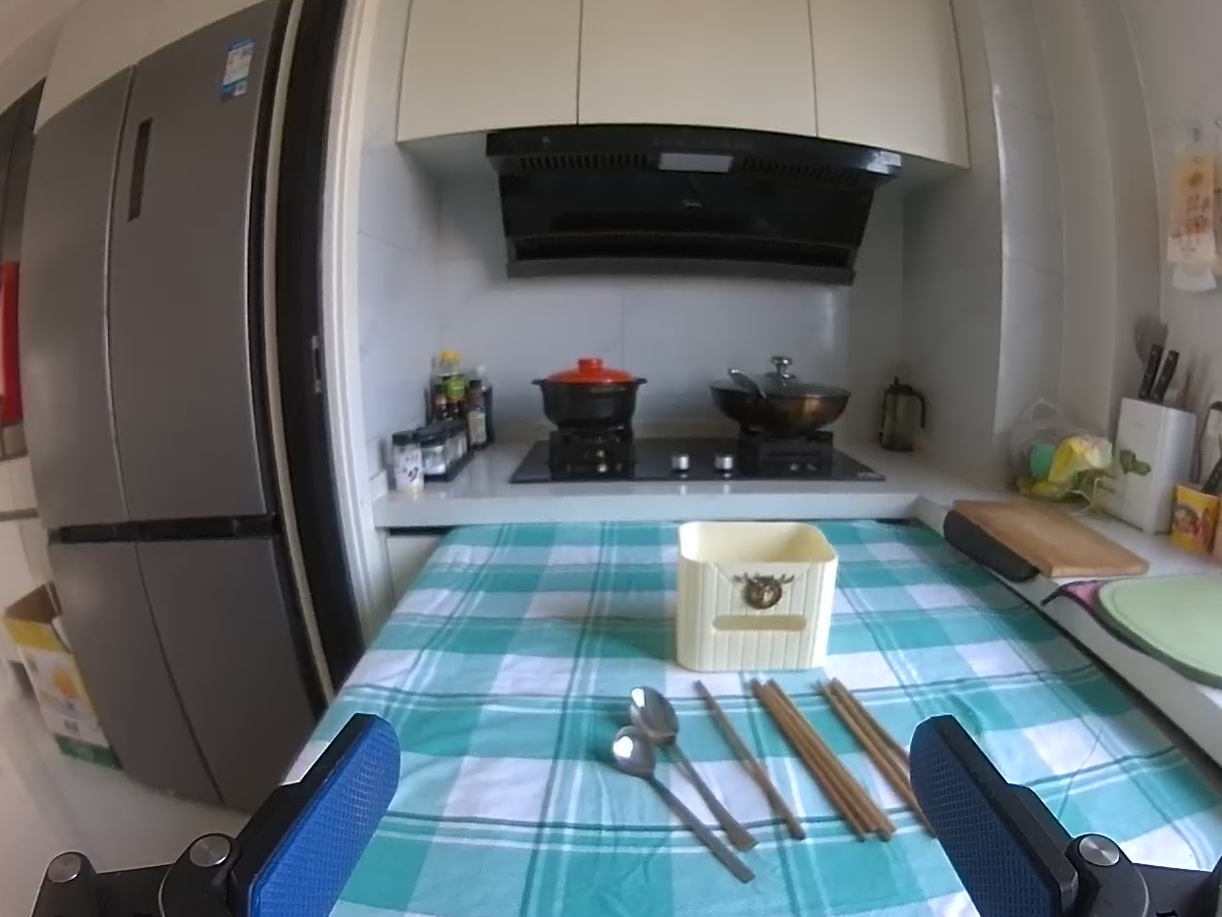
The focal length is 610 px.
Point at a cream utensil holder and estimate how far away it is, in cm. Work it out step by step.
Position in the image: (753, 581)
Edge pixels: (677, 596), (832, 597)
Span in pixels = √((832 − 677)² + (597 − 596)²) = 155 px
Real span ≈ 16.1 cm
Depth = focal length × real span / span in pixels = 610 × 16.1 / 155 = 63.4 cm
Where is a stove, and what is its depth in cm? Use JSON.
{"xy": [572, 453], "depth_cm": 128.8}
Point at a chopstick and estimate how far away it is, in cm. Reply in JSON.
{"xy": [731, 736], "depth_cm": 52.5}
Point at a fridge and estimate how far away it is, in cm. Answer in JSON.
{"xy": [131, 559], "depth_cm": 97.3}
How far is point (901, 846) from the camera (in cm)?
38.6
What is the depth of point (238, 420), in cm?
90.6
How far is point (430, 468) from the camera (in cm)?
115.8
